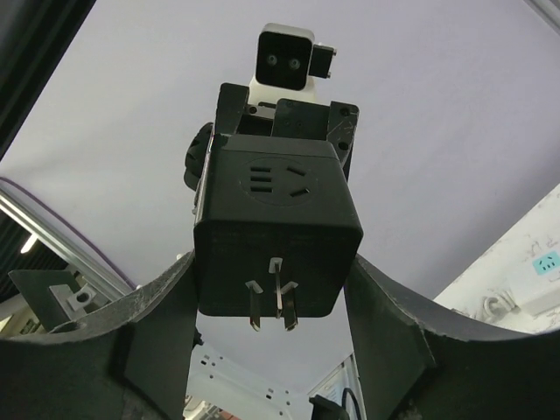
Who is nearer to the camera, the spot at pixel (291, 316) or the spot at pixel (276, 60)?
A: the spot at pixel (276, 60)
B: the spot at pixel (291, 316)
B
How far is the spot at pixel (231, 242) from me, looking through this camera?
A: 10 inches
B: 5 inches
B
Which is at less depth: the spot at pixel (253, 391) or the spot at pixel (17, 321)?
A: the spot at pixel (253, 391)
B: the spot at pixel (17, 321)
A
Which is nearer to us in this shot, the spot at pixel (388, 356) or the spot at pixel (218, 348)?
A: the spot at pixel (218, 348)
B: the spot at pixel (388, 356)
B
The spot at pixel (291, 316) to the spot at pixel (276, 60), how far?
A: 8 inches
B: 1 inch
C: 3 inches
D: 5 inches
A
